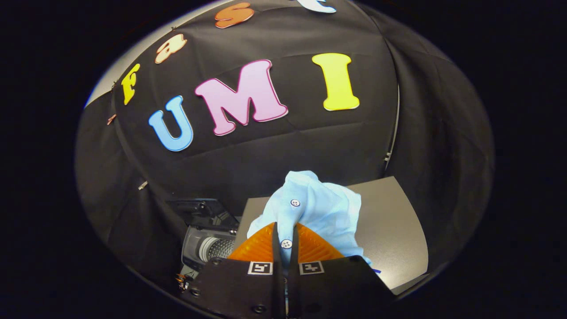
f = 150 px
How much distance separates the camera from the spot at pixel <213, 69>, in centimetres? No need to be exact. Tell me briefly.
Looks like 42 centimeters.
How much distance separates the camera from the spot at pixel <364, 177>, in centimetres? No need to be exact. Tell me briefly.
Looks like 81 centimeters.
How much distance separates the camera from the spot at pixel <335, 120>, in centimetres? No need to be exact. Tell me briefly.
Looks like 59 centimeters.
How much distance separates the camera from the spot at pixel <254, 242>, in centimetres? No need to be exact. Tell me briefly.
Looks like 9 centimeters.
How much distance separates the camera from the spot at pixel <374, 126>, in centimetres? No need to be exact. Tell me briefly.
Looks like 59 centimeters.
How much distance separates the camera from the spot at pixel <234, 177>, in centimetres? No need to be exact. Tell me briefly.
Looks like 78 centimeters.
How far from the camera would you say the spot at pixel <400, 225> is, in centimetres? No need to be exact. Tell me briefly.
Looks like 19 centimeters.
